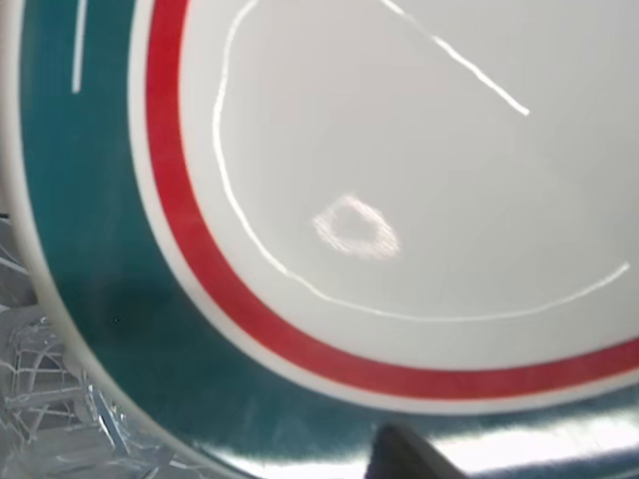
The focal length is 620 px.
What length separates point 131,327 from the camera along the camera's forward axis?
97 millimetres

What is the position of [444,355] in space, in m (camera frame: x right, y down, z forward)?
(0.023, 0.021, 0.158)

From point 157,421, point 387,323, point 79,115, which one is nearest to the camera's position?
point 79,115

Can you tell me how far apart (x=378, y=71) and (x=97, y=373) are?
0.206 ft

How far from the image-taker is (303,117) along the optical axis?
0.348 feet

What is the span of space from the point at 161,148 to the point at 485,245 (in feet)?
0.260

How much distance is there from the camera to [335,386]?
145 millimetres

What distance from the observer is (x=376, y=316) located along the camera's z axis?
0.146 metres

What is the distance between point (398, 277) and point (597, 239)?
0.041 meters

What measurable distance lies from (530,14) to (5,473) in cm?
32.8

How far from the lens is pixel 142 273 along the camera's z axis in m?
0.096

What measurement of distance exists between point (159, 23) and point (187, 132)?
1.9 cm

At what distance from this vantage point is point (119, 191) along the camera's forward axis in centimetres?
8.5

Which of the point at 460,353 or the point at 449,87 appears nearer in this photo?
the point at 449,87

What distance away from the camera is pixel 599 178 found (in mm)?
146

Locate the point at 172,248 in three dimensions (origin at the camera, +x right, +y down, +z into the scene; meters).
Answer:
(-0.023, 0.002, 0.101)

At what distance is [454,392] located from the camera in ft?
0.528

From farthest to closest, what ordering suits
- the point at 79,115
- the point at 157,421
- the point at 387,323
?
the point at 387,323
the point at 157,421
the point at 79,115

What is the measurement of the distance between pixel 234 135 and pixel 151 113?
1.9 cm

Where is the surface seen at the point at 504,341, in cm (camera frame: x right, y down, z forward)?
(3.5, 1.8, 16.3)

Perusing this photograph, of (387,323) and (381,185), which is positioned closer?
(381,185)

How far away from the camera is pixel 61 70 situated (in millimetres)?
66
